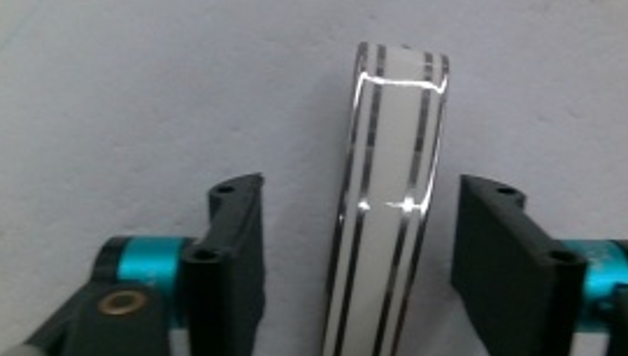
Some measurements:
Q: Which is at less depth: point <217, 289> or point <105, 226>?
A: point <217, 289>
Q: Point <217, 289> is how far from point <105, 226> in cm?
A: 5.2 centimeters
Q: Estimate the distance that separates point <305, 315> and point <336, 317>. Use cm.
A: 1.1 centimeters
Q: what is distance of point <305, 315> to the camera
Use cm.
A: 10.7 centimeters
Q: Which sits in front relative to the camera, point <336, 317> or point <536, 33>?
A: point <336, 317>
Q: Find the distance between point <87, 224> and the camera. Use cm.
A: 10.9 centimeters
